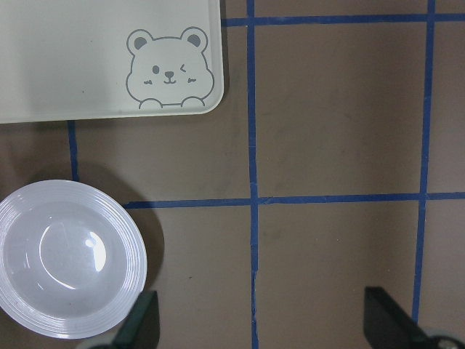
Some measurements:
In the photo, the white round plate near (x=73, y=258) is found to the left of the gripper.
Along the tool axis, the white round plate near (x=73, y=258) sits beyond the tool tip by 30.6 centimetres.
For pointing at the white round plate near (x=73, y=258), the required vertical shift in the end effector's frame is down.
